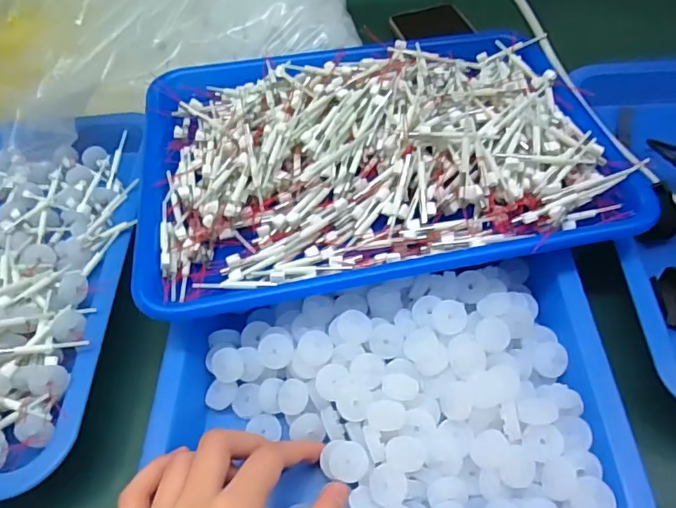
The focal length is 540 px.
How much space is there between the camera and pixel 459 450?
0.928ft

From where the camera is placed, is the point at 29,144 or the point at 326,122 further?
the point at 29,144

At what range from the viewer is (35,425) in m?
0.321

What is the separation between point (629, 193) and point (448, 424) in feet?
0.632

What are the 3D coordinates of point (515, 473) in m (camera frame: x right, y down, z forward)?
(0.094, 0.115, 0.279)

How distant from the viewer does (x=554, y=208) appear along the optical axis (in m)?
0.332

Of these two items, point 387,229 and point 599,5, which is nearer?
point 387,229

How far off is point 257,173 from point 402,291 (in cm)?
12.8

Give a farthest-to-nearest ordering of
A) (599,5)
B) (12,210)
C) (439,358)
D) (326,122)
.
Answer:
1. (599,5)
2. (12,210)
3. (326,122)
4. (439,358)

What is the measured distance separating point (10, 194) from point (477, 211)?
1.265ft

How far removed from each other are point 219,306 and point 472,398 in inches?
6.11

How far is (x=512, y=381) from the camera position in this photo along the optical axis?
0.302 metres

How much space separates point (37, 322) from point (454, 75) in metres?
0.356

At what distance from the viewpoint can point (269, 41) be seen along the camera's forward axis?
47.3 cm

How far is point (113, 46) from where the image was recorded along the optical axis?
44.9cm

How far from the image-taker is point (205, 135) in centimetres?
40.8

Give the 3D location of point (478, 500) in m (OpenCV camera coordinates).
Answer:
(0.073, 0.128, 0.275)

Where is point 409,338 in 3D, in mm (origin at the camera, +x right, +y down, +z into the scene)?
(44, 51, 326)

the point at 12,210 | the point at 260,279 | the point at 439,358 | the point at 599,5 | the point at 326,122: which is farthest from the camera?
the point at 599,5

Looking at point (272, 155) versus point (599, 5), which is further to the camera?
point (599, 5)

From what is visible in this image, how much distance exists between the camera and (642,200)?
338mm

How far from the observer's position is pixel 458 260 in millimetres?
330

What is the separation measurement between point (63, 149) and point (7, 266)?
0.140m
